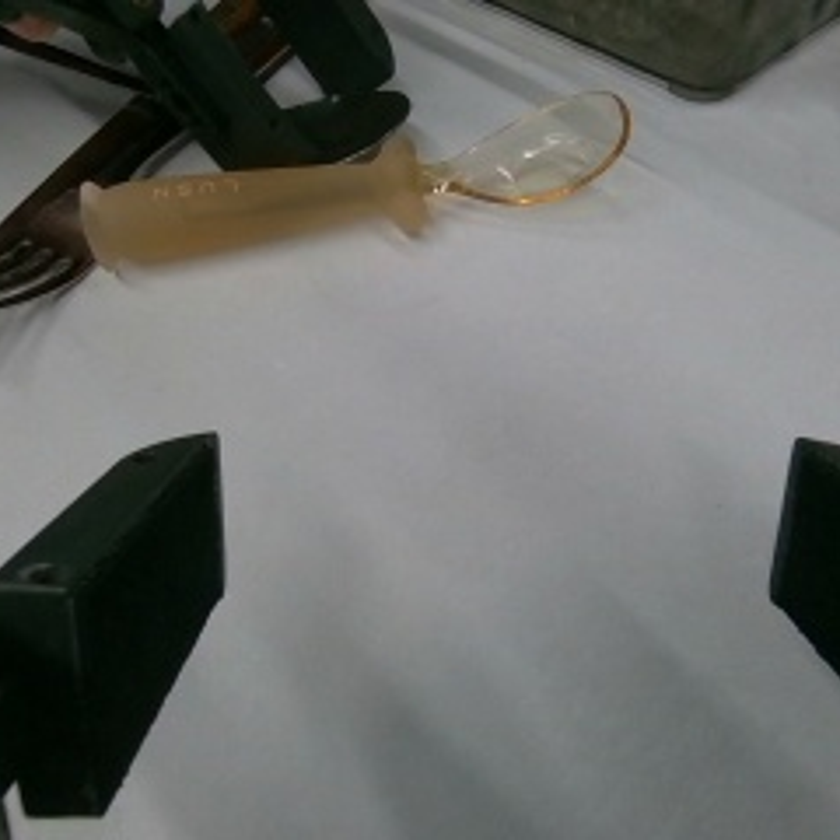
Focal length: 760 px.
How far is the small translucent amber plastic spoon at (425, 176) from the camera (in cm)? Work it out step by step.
Physical span ≈ 13.4 cm
Edge pixels: (89, 240), (623, 140)
Span in the image = √((623 - 89)² + (240 - 140)²) = 543 px
Depth = focal length · physical span / span in the image = 760 · 13.4 / 543 = 18.8 cm
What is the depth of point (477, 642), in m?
0.12
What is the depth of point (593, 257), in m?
0.17
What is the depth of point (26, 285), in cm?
17.8
